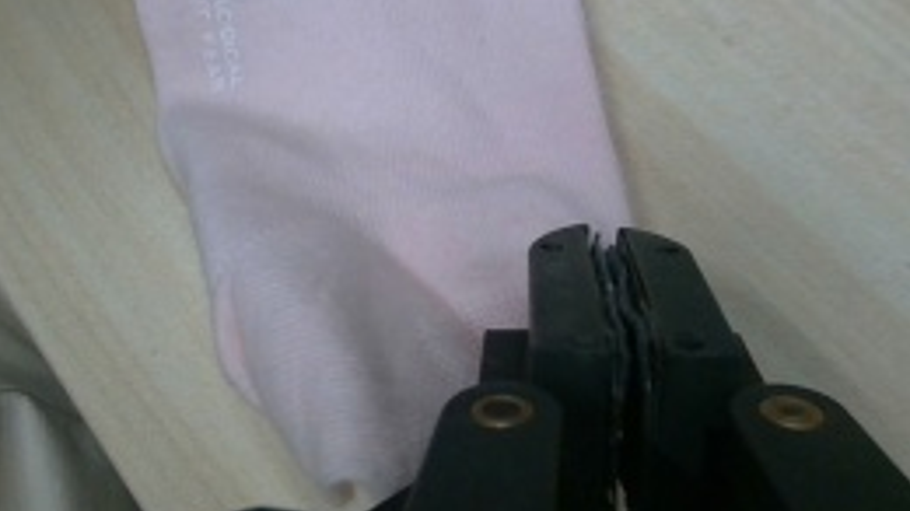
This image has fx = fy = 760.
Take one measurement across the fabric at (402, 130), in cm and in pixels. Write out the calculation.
True span ≈ 7.5 cm
Edges: (176, 177), (598, 91)
Span in pixels = √((598 - 176)² + (177 - 91)²) = 431 px
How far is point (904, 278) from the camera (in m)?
0.114
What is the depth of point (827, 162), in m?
0.120
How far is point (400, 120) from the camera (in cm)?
11.1
